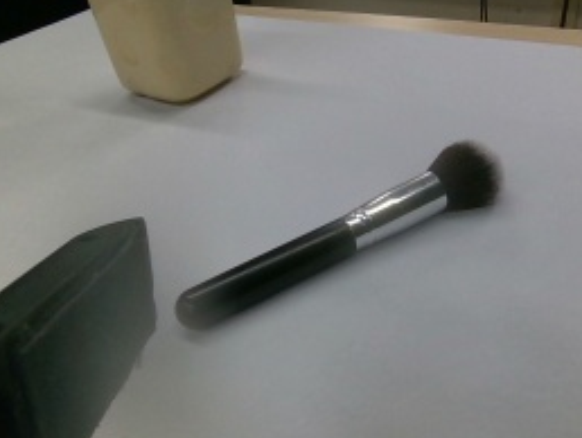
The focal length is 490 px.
Operator: To bring the polished metal ferrule @ 411,202 toward the handle @ 260,276, should the gripper drag it leftward in the image?
Robot: Yes
Operator: Which side of the handle @ 260,276, left or right in the camera view, faces away from the polished metal ferrule @ 411,202?
Robot: Left
Operator: If you scatter-plot the objects' pixel coordinates on matplotlib's default y-up axes without inverting them, which of the handle @ 260,276 or the brush @ 456,186 is plotted lower?
Robot: The brush
Operator: In pixel coordinates with the origin at the top-left and y increasing downward, which has the smaller y value: the handle @ 260,276 or the polished metal ferrule @ 411,202?
Robot: The polished metal ferrule
